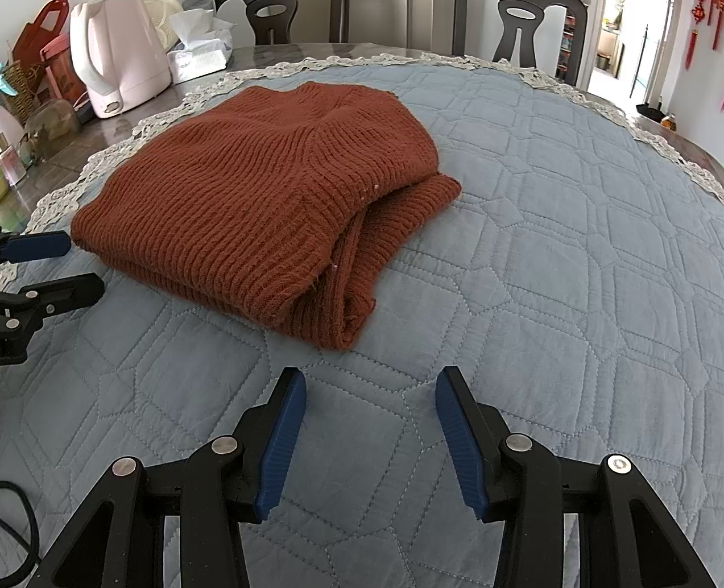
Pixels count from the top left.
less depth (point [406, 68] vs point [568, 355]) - point [568, 355]
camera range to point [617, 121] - 11.4in
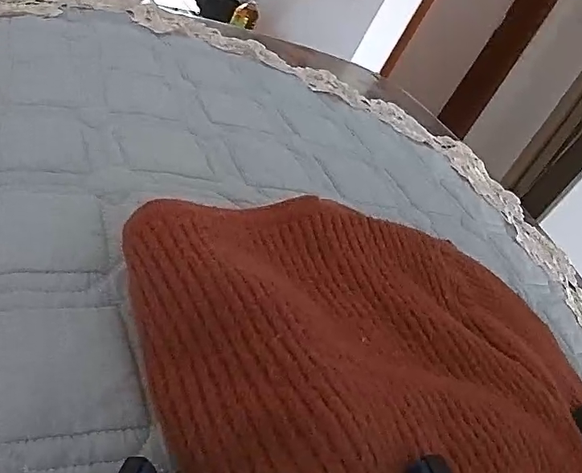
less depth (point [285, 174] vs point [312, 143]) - point [285, 174]
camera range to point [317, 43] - 99.0in
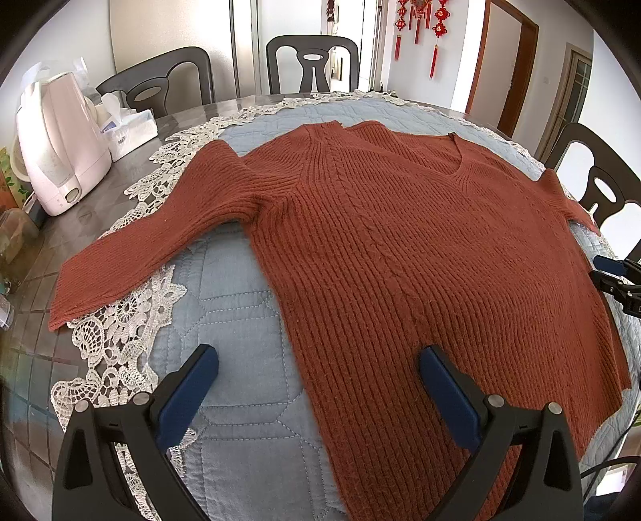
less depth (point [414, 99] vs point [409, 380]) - point [409, 380]
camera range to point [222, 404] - 3.8in
